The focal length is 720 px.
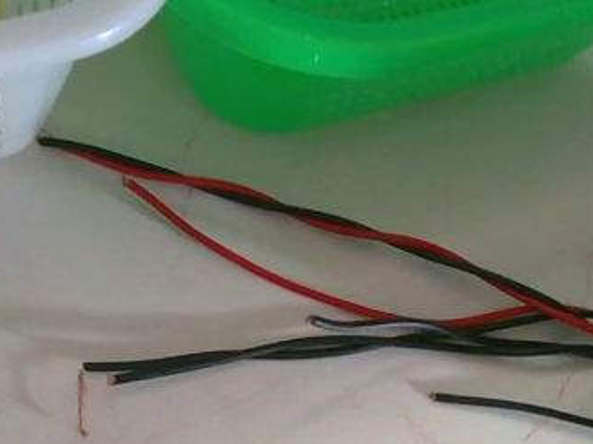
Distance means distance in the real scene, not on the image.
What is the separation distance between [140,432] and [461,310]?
0.125m

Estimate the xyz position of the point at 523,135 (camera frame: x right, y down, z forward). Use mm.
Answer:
(98, -38, 315)

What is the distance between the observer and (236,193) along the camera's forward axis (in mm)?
263

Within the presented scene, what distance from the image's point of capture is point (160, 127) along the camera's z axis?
0.886ft

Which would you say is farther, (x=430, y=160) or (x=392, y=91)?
(x=430, y=160)

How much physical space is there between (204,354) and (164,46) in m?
0.128

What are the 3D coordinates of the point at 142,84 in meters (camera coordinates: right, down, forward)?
(-0.060, -0.054, 0.276)

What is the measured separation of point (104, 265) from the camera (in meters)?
0.241

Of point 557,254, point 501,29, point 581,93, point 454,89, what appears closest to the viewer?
point 501,29

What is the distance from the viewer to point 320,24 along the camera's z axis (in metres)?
0.186

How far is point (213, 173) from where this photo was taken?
0.267m

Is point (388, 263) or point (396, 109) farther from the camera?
point (396, 109)

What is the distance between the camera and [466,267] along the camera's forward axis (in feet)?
0.891

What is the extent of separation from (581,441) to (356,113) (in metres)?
0.146

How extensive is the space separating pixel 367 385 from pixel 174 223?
3.44 inches

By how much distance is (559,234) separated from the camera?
296 millimetres

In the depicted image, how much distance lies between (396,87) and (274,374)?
0.366 feet

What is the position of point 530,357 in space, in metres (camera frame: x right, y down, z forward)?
(0.086, 0.050, 0.268)

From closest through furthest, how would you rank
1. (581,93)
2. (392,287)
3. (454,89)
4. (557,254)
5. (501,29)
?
(501,29) < (392,287) < (557,254) < (454,89) < (581,93)

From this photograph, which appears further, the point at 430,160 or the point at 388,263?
the point at 430,160

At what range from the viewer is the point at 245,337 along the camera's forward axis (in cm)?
24.3

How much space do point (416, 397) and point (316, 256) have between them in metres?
0.061

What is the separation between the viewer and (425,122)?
30.4 centimetres
